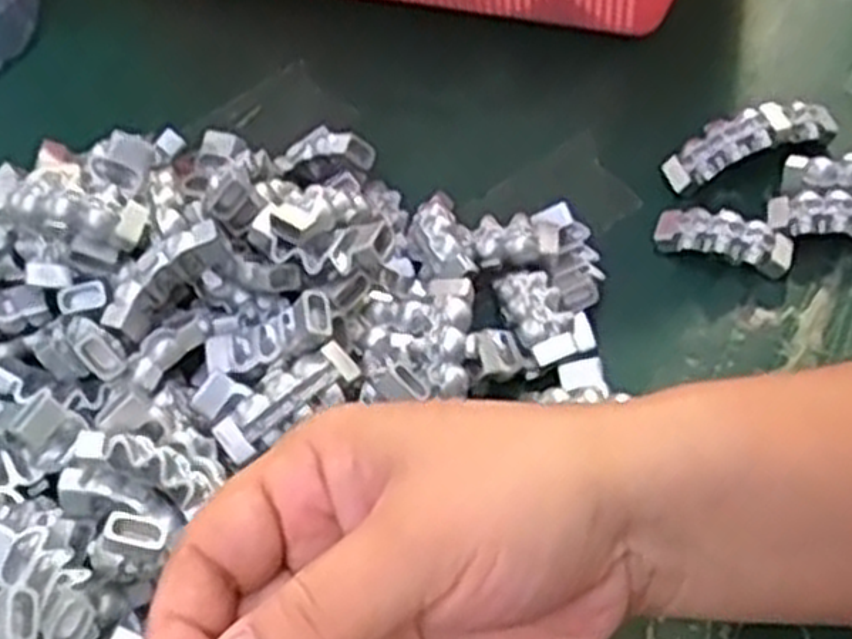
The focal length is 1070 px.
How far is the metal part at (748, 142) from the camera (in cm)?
40.9
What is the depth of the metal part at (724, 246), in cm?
39.1
